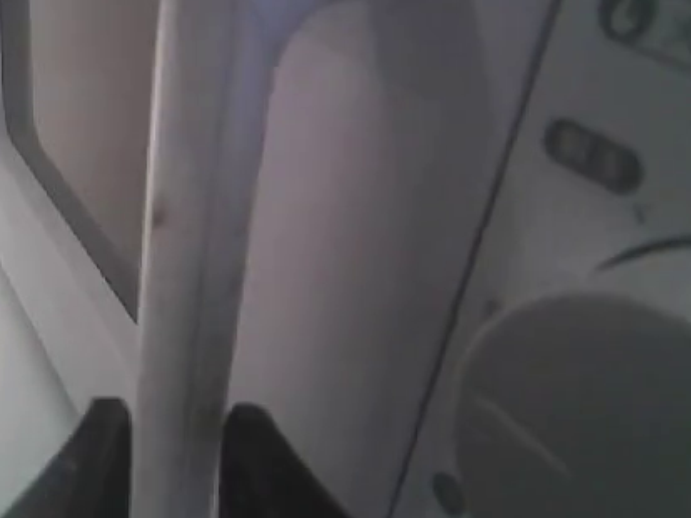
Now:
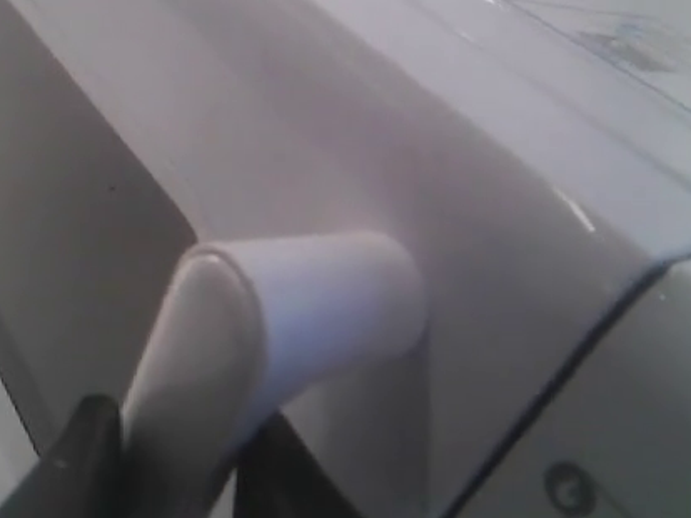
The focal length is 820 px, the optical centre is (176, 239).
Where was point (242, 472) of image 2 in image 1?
on the gripper
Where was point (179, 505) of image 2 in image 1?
on the gripper
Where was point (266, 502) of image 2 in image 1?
on the gripper
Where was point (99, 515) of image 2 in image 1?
on the gripper
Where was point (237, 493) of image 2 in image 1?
on the gripper
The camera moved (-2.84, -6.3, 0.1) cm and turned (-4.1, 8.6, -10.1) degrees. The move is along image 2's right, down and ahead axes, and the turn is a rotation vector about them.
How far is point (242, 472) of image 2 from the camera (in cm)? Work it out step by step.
Same point in image 1: it moves with the camera, so can't triangulate
Depth by eye ~ 9.6 cm
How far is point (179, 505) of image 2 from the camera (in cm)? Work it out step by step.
Same point in image 1: it moves with the camera, so can't triangulate
Depth by eye ~ 9.9 cm
